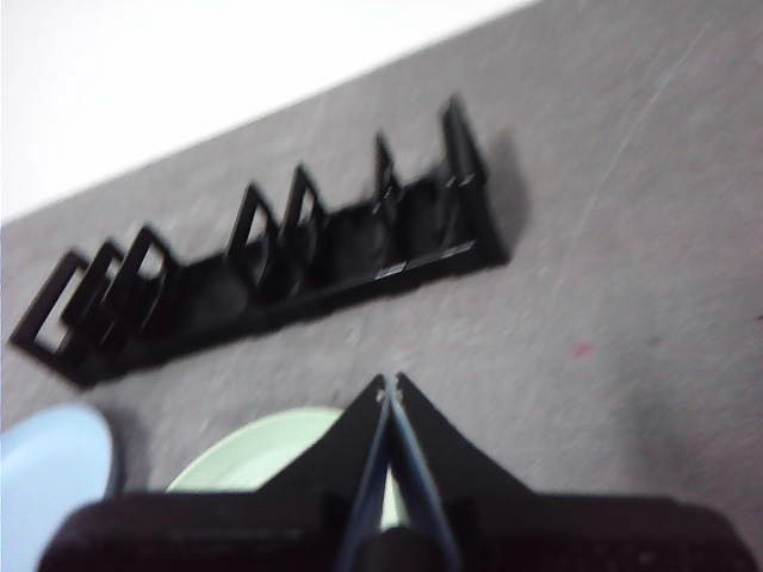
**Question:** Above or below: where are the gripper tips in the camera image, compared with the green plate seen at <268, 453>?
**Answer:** above

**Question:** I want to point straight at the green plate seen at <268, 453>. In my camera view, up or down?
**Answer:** down

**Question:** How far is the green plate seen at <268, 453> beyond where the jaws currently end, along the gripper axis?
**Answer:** approximately 16.1 cm

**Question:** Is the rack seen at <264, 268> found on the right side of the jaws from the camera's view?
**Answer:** no

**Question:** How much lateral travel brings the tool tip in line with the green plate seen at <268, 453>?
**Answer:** 7.6 cm left

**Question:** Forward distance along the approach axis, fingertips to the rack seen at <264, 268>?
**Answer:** approximately 30.7 cm

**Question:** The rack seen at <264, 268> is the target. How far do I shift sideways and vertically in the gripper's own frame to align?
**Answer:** 10.5 cm left, then 7.7 cm down

